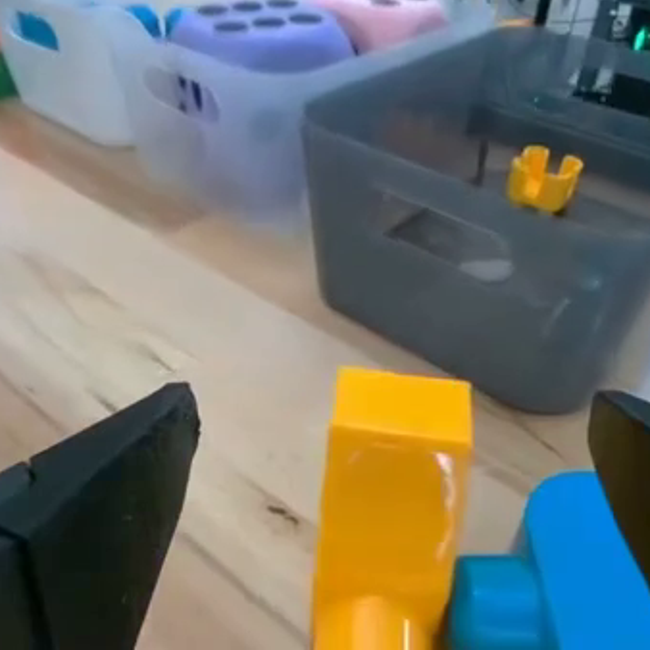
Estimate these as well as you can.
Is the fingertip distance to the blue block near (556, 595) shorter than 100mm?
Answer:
Yes
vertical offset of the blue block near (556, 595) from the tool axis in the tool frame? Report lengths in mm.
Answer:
down: 56
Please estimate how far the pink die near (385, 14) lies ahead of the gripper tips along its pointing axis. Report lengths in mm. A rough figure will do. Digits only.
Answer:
276
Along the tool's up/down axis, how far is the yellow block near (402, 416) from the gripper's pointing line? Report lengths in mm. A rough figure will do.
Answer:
down: 16
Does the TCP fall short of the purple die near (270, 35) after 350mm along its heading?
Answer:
No
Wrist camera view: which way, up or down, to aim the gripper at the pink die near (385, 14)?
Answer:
up
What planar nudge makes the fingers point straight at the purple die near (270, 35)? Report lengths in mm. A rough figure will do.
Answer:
left: 41; up: 72
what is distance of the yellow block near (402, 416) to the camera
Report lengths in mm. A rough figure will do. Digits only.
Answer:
140
